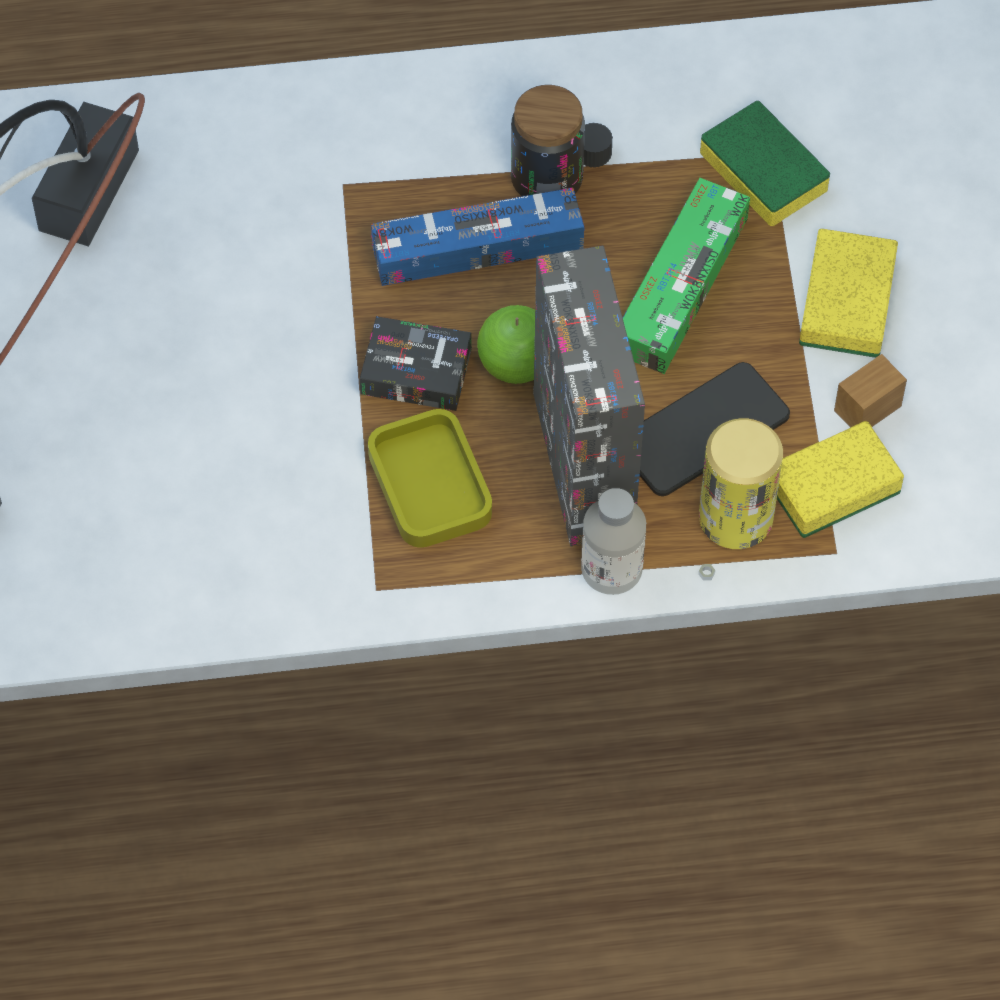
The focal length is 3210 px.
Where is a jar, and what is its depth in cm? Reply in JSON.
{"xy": [547, 141], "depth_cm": 293.4}
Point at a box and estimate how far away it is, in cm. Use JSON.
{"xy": [683, 273], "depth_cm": 293.9}
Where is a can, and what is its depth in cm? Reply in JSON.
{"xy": [740, 483], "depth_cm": 273.5}
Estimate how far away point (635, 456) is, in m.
2.724
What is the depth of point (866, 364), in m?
2.880
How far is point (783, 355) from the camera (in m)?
2.940
